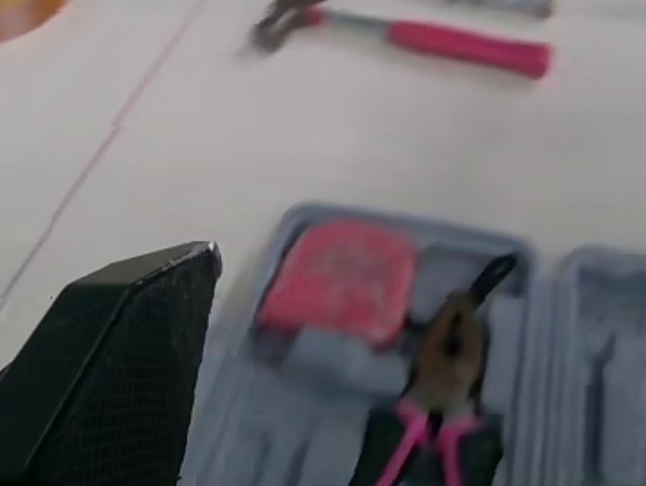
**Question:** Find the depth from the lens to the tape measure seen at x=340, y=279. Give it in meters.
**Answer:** 0.303 meters

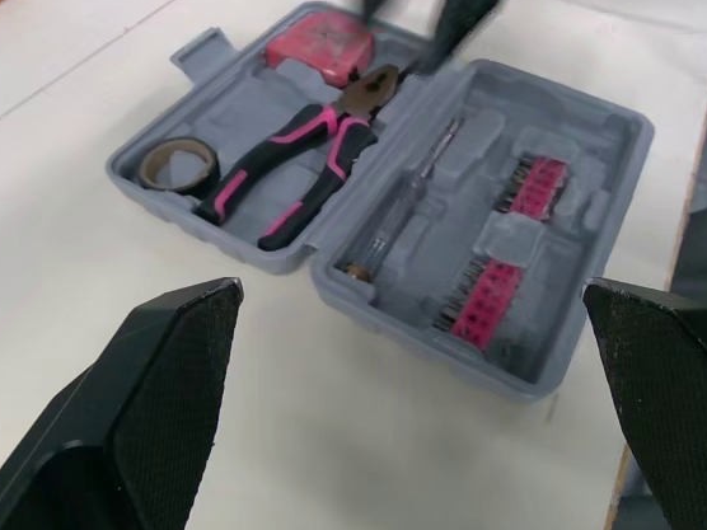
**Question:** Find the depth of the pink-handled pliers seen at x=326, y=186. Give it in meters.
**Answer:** 0.261 meters

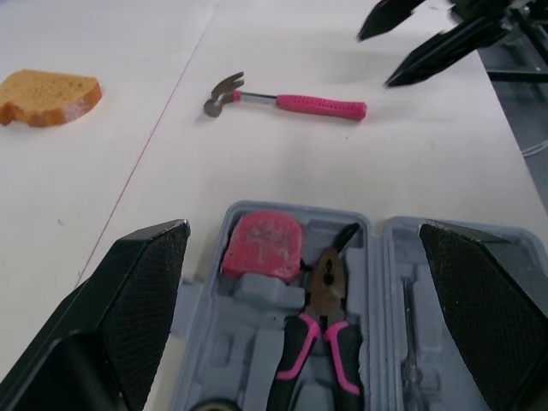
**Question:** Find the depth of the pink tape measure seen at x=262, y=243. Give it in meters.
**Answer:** 0.262 meters

